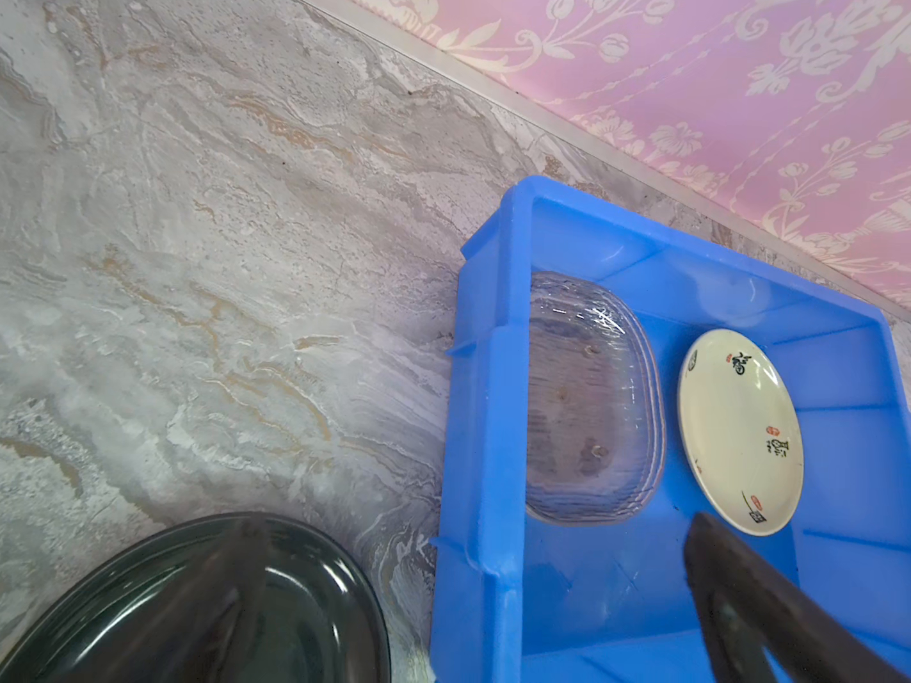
Input: The cream plate at (734, 404) is staying where it is; to get the black plate at (321, 636) there, must it go farther from the camera or closer to it?
Output: Farther.
Input: Looking at the image, are the gripper's fingertips to the left or to the right of the black plate at (321, 636)?
Output: Right.
Input: Toward the blue plastic bin at (555, 601), does the cream plate at (734, 404) need to move up or down in the image?
Output: Down.
